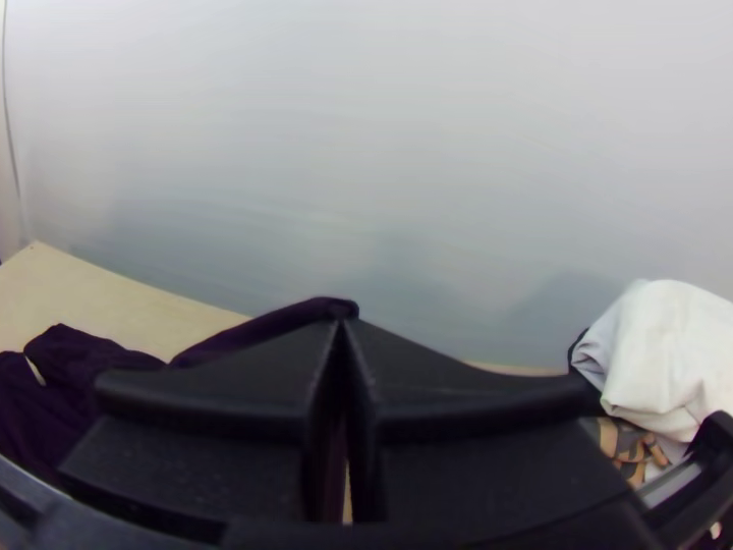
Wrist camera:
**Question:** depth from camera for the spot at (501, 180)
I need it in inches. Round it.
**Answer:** The spot at (501, 180) sits about 17 in away.

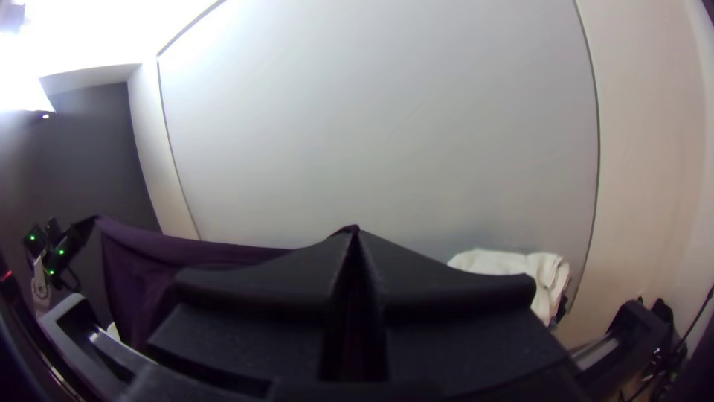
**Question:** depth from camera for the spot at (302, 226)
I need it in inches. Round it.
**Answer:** The spot at (302, 226) sits about 38 in away.

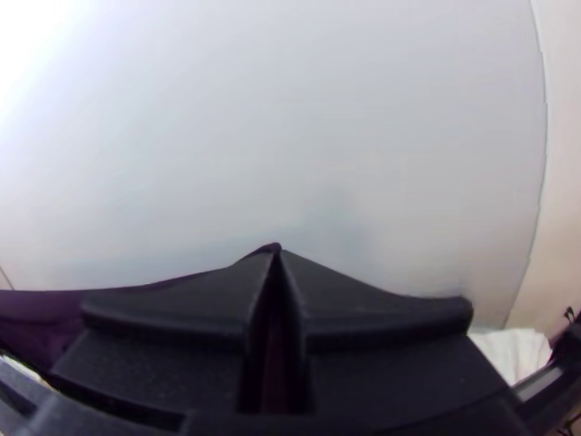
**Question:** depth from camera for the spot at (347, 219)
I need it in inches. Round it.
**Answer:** The spot at (347, 219) sits about 20 in away.

